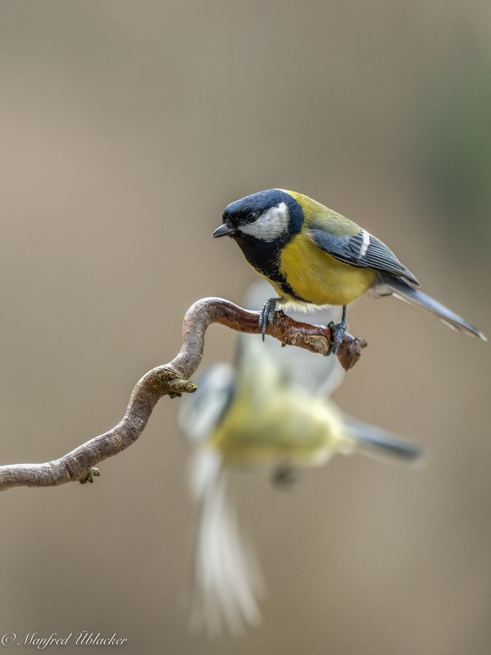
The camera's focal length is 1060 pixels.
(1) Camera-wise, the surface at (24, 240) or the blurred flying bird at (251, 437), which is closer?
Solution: The blurred flying bird at (251, 437) is the nearer one.
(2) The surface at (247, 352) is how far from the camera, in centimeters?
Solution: That's 48.8cm.
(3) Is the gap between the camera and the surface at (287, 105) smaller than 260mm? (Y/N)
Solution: N.
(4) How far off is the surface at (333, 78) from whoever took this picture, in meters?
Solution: The camera is 0.659m from the surface at (333, 78).
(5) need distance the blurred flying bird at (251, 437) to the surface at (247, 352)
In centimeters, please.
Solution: About 5.1cm, straight-line.
